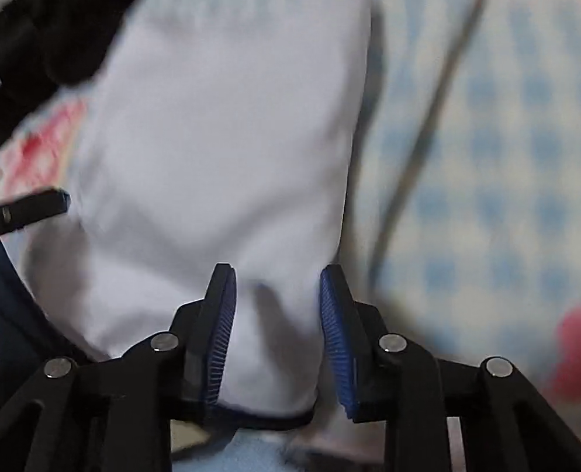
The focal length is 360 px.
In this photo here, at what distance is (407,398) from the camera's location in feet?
0.216

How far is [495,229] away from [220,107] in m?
0.147

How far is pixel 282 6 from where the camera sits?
0.223 meters

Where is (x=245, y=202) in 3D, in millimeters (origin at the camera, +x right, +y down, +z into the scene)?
(-20, -15, 162)

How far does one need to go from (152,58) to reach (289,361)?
0.642 ft

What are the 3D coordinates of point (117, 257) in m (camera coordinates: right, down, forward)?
(-0.110, 0.016, 0.212)

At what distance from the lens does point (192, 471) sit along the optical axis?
265 mm

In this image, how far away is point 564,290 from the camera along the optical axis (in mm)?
113

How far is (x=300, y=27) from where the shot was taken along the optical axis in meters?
0.173

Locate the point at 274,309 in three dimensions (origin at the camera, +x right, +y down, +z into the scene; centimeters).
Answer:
(-0.7, 3.2, 15.2)

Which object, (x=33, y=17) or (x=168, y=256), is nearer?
(x=168, y=256)

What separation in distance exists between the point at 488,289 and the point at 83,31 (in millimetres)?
433

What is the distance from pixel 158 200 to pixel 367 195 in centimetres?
10.6

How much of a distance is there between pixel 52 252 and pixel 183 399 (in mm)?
254

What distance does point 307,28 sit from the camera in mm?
171

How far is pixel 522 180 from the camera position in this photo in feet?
0.432

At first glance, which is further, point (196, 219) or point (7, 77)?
point (7, 77)

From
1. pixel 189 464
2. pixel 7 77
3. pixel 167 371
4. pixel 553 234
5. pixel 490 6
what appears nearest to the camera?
pixel 167 371

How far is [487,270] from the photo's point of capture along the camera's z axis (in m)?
0.134

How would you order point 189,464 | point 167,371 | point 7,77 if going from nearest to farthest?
point 167,371 < point 189,464 < point 7,77

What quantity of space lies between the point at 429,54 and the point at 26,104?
0.467m

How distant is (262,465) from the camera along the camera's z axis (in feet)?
0.817

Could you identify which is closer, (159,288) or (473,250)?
(473,250)
